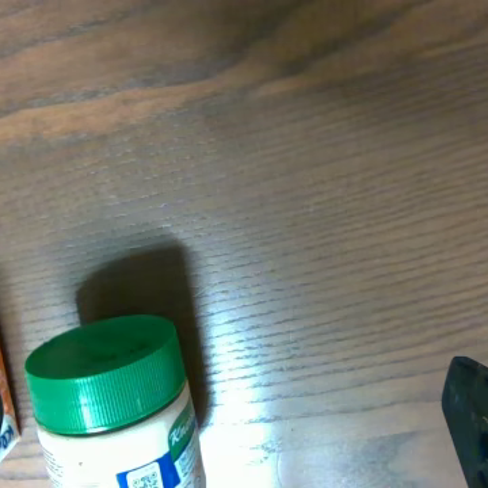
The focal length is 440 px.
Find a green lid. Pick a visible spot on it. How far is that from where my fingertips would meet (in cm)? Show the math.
Where the fingertips would meet: at (212, 403), depth ≈ 9.5 cm
Green lid: at (106, 377), depth ≈ 16.1 cm
Forward = object depth − fingertip depth = 16.1 − 9.5 = 6.6 cm
Right of the fingertips ≈ -3.9 cm
Down from the fingertips ≈ 1.5 cm
Total distance = √(forward² + right² + down²) = √(6.6² + (-3.9)² + 1.5²) = 7.8 cm
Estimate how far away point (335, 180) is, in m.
0.204
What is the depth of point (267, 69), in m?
0.197
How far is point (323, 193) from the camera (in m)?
0.205
